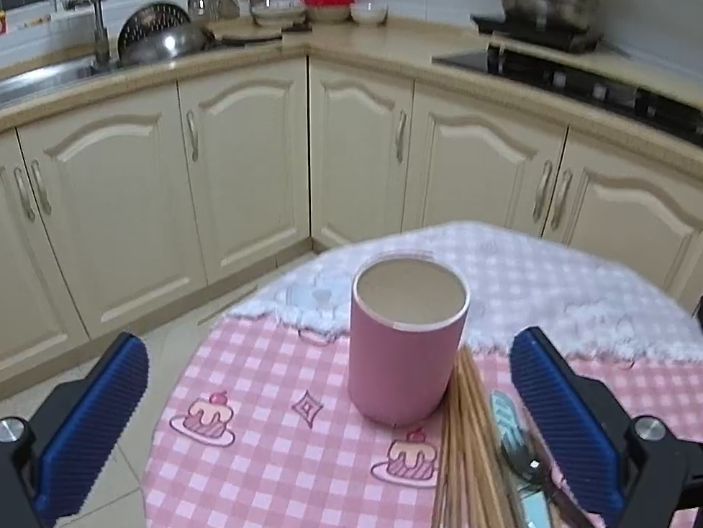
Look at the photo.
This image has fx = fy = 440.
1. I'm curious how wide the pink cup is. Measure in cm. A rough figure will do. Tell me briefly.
Around 8 centimeters across.
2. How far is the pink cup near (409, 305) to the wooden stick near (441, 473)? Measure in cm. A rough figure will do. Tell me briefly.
About 13 centimeters.
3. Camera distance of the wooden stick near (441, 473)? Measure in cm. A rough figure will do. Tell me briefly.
Roughly 27 centimeters from the viewpoint.
